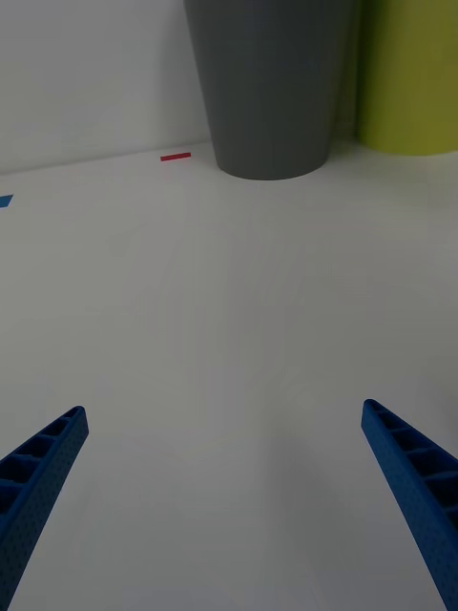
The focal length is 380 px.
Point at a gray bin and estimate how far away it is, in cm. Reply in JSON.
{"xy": [271, 90], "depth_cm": 38.9}
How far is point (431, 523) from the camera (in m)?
0.091
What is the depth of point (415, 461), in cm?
11.2
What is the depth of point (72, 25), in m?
0.468
